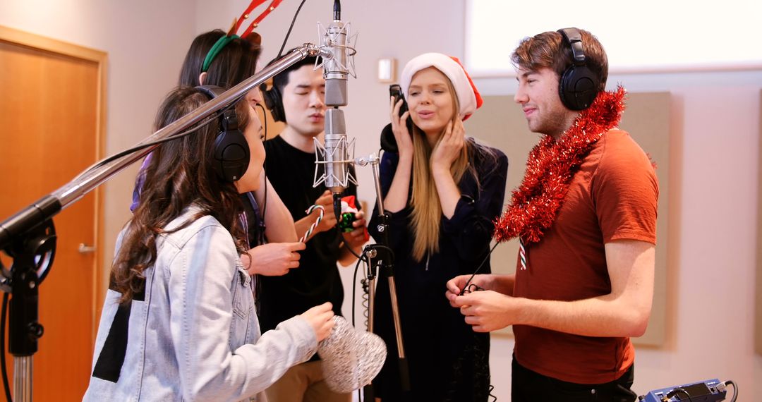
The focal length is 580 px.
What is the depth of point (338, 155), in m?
1.439
